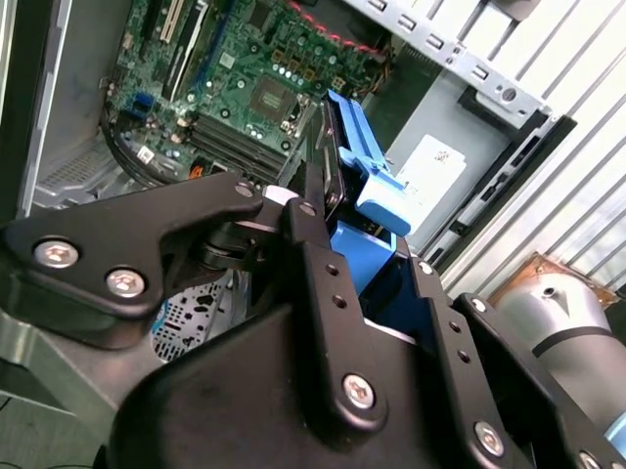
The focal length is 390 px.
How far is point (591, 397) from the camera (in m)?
0.443
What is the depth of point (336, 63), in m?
0.393
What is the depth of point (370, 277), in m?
0.131
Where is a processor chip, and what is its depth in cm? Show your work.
Position in the image: (272, 98)
Endpoints: (254, 89), (289, 109)
Size in pixels = √((289 − 254)² + (109 − 89)²) = 40 px
Physical size ≈ 4.2 cm
Depth = focal length × physical size / size in pixels = 390 × 4.2 / 40 = 41.0 cm
